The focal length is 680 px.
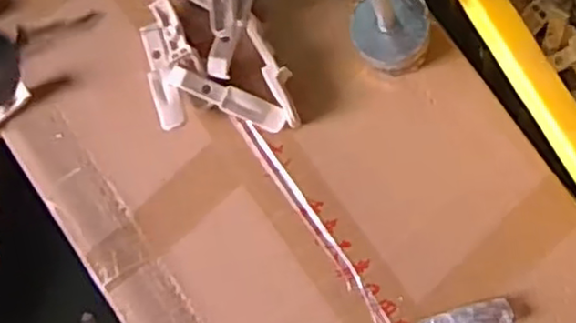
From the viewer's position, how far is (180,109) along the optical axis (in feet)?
1.958

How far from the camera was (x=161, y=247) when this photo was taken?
23.49 inches

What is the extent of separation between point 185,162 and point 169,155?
0.049 ft

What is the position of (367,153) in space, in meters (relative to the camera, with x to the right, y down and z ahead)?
(0.068, -0.006, 0.568)

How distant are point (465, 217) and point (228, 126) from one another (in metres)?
0.214

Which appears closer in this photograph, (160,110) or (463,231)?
(463,231)

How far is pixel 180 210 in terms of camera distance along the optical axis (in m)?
0.599

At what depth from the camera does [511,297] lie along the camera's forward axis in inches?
20.16

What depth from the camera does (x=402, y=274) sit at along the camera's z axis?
0.540 metres

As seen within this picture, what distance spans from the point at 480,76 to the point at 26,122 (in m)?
0.393

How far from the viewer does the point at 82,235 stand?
0.612 meters

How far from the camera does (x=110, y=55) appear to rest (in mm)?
637

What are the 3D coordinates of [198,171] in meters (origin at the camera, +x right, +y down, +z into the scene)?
(-0.073, 0.010, 0.600)

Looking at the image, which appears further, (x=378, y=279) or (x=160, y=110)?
(x=160, y=110)

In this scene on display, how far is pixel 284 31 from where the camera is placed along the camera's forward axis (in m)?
0.602

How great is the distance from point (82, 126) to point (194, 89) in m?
0.115

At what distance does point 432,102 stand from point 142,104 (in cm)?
24.7

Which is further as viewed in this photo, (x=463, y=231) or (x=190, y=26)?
(x=190, y=26)

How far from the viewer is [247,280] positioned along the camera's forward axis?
1.885 ft

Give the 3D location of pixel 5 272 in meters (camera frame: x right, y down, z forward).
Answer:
(-0.366, 0.151, 0.974)

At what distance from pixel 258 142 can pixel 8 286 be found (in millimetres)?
555
